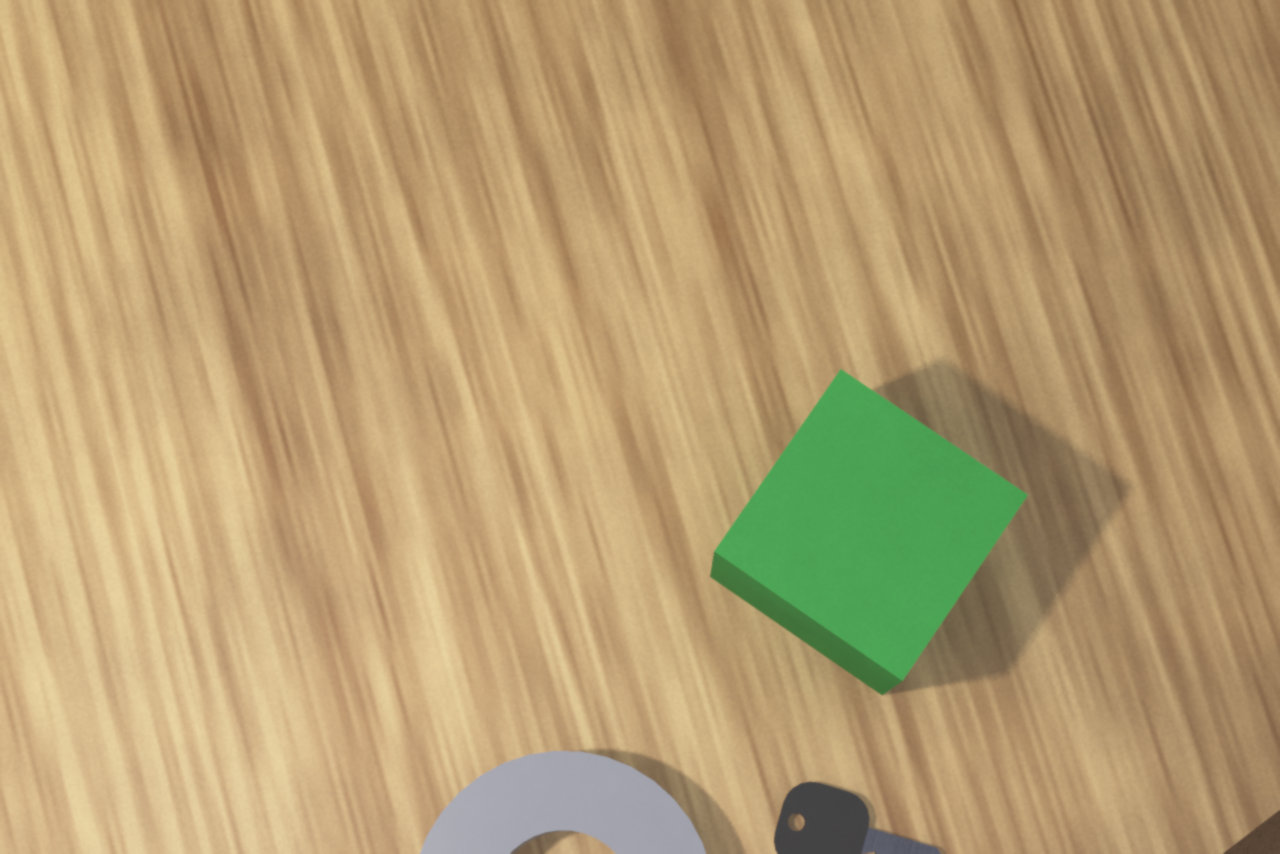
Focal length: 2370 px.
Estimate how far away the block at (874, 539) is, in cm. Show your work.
True size ≈ 4.8 cm
Opposite edges: (771, 469), (958, 597)
Size in the image = √((958 - 771)² + (597 - 469)²) = 227 px
Depth = focal length × true size / size in the image = 2370 × 4.8 / 227 = 50.1 cm
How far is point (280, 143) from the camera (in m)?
0.567
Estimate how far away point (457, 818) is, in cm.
52.0
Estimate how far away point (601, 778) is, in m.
0.521
